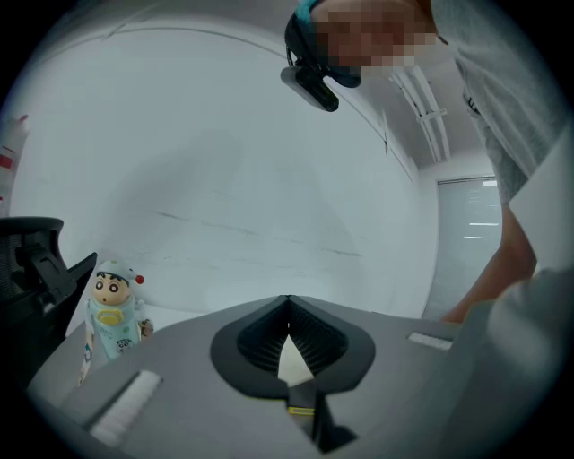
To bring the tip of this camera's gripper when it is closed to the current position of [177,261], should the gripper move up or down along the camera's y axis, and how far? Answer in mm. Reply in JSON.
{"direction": "down", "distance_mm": 52}

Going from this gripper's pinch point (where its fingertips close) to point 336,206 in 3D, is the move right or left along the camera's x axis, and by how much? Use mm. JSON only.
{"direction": "right", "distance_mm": 249}

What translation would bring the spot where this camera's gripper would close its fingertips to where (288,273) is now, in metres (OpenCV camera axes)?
(0.000, 0.139, 0.436)

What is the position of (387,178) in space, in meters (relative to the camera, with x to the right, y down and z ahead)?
(0.866, -0.420, 0.961)

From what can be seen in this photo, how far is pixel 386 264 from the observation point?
1010 millimetres

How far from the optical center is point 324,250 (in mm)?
636

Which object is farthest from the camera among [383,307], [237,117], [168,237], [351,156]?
[383,307]

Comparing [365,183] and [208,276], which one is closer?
[208,276]

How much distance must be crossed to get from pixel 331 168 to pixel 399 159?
1.23 metres

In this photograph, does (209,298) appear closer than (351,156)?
Yes

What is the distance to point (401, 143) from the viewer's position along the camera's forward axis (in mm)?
1210

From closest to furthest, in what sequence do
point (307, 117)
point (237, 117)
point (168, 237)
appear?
1. point (168, 237)
2. point (237, 117)
3. point (307, 117)

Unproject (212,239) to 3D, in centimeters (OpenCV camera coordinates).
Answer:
(-24.0, 3.9, 40.4)

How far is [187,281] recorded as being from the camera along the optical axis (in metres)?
0.37

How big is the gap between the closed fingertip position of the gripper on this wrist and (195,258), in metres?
0.41

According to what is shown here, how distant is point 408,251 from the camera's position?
1.27 metres

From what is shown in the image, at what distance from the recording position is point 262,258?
49.0cm

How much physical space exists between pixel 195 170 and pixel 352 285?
98.4 centimetres

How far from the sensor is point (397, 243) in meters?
1.10

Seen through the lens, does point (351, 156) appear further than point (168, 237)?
Yes

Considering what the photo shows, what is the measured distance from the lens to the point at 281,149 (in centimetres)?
49.5

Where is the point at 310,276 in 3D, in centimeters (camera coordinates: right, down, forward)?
(11.3, 22.8, 60.5)

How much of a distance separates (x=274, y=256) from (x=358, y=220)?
563 mm

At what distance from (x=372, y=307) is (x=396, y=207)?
0.94 m

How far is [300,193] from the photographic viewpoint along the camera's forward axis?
0.55 metres

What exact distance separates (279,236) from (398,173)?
57.17 inches

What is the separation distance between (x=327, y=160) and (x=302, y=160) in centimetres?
15.6
